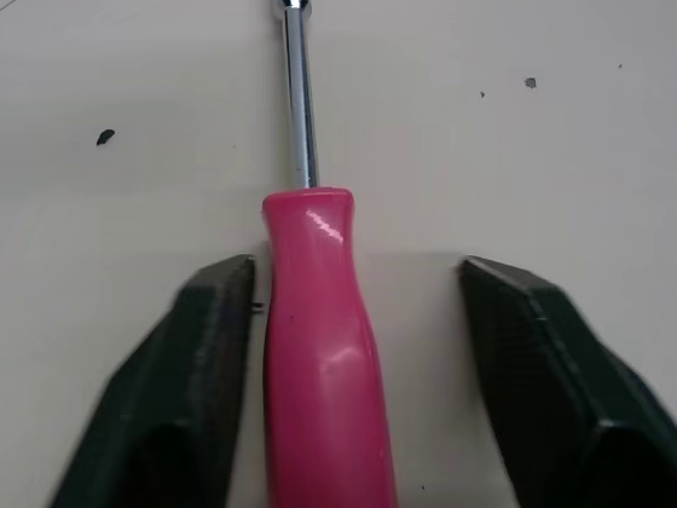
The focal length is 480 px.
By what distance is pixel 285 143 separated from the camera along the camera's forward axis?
112mm

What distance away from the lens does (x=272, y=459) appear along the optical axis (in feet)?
0.265

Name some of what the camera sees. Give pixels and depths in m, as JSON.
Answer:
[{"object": "screwdriver", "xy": [310, 273], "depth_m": 0.091}]

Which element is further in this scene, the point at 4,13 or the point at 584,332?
the point at 4,13

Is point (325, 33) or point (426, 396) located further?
point (325, 33)

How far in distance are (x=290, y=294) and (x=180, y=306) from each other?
0.071 ft

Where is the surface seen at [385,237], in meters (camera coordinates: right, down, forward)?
(0.010, -0.003, 0.102)

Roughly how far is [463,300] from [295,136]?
52 millimetres

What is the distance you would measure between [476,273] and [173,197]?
6.9 centimetres

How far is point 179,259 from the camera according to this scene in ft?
0.331

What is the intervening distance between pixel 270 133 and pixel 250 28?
0.036m

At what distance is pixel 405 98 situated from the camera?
11.8 centimetres

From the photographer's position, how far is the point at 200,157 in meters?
0.112

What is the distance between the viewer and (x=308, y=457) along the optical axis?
76 mm

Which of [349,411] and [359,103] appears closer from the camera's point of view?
[349,411]

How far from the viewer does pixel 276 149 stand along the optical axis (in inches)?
4.38

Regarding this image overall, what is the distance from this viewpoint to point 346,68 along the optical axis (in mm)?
121

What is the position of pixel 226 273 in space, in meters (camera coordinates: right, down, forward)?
(-0.021, 0.004, 0.090)
